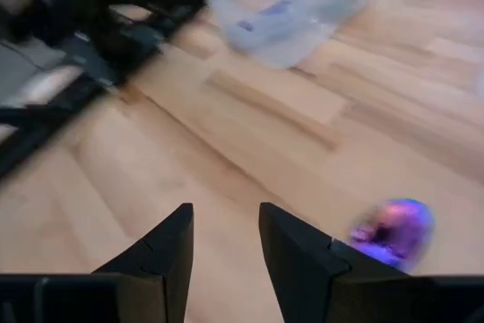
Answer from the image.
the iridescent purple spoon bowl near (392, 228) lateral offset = Right by 13 centimeters
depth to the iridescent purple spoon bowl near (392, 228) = 22 centimeters
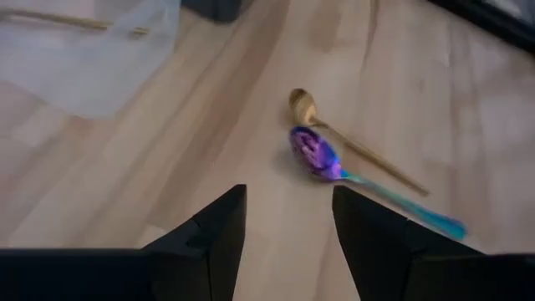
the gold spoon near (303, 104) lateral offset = Right by 2 centimeters
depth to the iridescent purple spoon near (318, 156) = 23 centimeters
